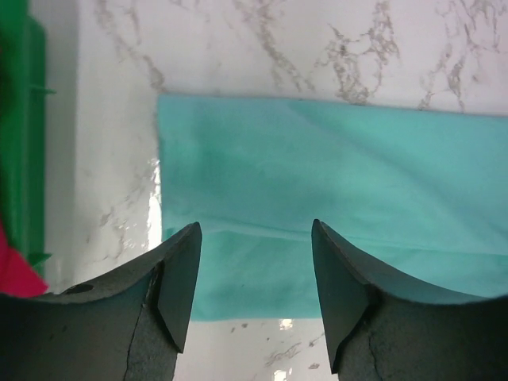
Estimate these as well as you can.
**Question:** Does the end effector have to travel left to line up with the green tray at pixel (24, 91)? Return a boolean.
**Answer:** True

**Question:** Do we move right or left to line up with the teal cloth at pixel (409, 182)?
**Answer:** Right

